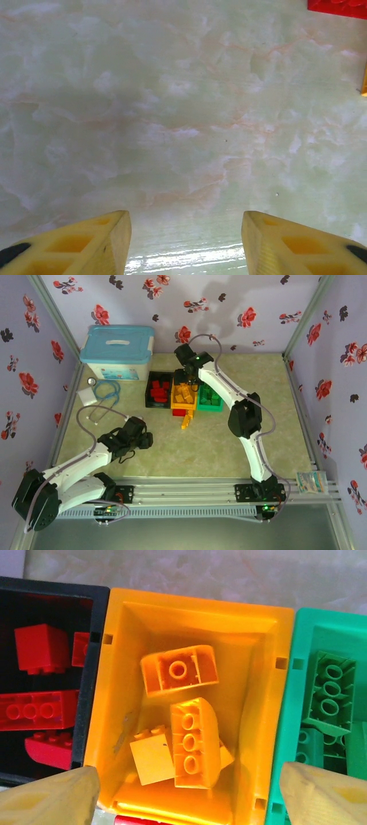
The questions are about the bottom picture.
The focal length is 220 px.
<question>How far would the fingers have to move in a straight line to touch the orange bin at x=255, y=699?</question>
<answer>3.6 in</answer>
